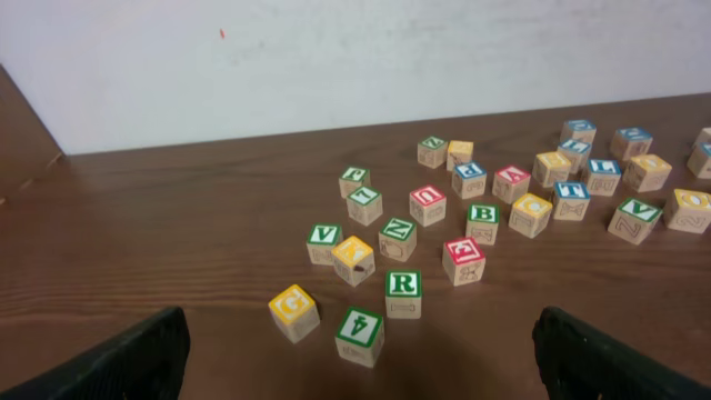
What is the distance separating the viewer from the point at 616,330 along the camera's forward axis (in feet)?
0.949

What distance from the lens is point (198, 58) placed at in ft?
1.772

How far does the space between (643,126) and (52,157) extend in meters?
0.951

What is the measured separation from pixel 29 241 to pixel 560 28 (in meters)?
0.777

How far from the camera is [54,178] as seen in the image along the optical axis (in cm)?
57.9

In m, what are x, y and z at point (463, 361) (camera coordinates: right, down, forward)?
(0.083, 0.127, 0.282)

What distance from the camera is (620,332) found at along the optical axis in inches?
11.31

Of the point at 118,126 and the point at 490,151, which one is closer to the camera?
the point at 490,151

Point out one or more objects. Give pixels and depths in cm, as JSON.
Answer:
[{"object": "white wall", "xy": [332, 56], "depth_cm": 54.0}]

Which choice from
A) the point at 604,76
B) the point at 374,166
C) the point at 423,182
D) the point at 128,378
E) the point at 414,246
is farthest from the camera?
the point at 604,76

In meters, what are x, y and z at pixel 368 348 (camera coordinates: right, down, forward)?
(0.007, 0.110, 0.268)

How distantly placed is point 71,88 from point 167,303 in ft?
1.449

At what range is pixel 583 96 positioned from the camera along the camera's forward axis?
0.583m

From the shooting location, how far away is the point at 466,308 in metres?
0.319

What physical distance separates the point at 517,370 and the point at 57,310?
0.437 m

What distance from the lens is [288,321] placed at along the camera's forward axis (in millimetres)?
291

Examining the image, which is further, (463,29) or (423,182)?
(463,29)

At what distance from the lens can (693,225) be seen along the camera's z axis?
353mm
